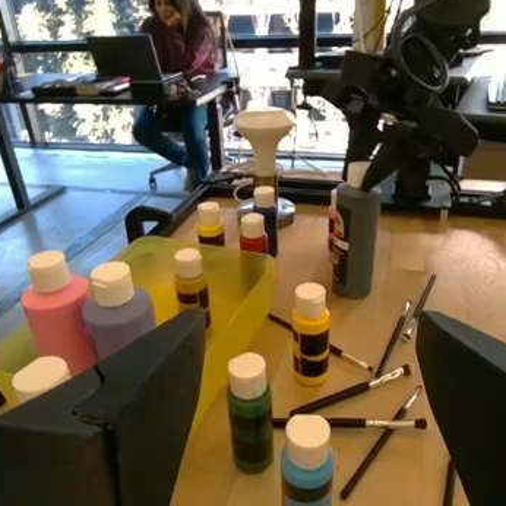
Q: To approach the grey bottle at (357, 204) from its side facing away from the gripper, should you come in from the left or right, in the camera's view?
A: Right
Q: If an editor dragged the two together until they overlapped, respecting occlusion by depth, which of the white cap at (309, 427) or the grey bottle at (357, 204) would get covered?
A: The grey bottle
Q: Is the grey bottle at (357, 204) most distant from the right or left edge of the photo?
A: Left
Q: If the grey bottle at (357, 204) were moved to exactly where the white cap at (309, 427) is, would it look smaller in the photo?
A: No
